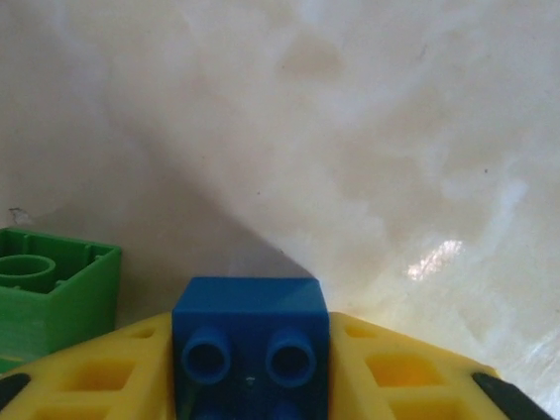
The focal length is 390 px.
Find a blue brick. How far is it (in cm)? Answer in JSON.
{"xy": [251, 336], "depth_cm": 7.6}
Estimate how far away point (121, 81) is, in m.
0.093
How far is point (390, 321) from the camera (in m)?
0.095
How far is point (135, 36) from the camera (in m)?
0.091
